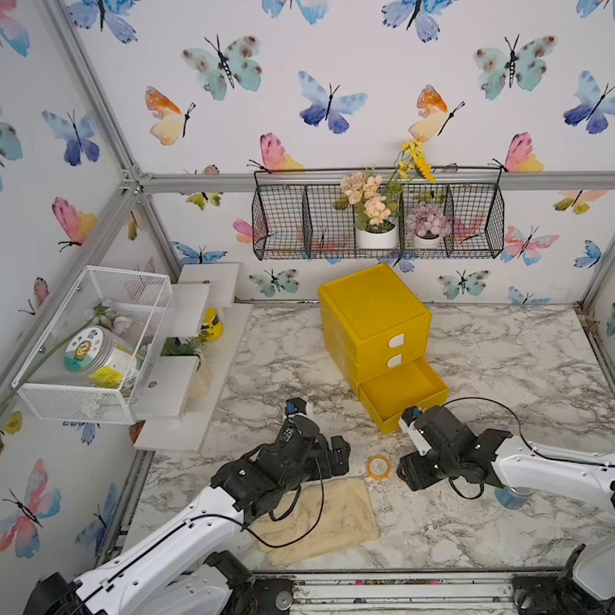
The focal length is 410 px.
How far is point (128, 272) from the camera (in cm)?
76.2
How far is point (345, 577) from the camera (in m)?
0.782
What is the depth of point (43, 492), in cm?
72.3
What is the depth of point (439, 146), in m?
0.918
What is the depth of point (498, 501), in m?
0.870
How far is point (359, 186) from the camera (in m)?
0.830
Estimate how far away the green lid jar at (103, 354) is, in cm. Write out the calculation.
True size ≈ 6.6 cm
Endpoints: (94, 374), (112, 333)
Apparent size = √((112 - 94)² + (374 - 333)²) = 45 px
Distance = focal length · true size / apparent size = 410 · 6.6 / 45 = 60.1 cm
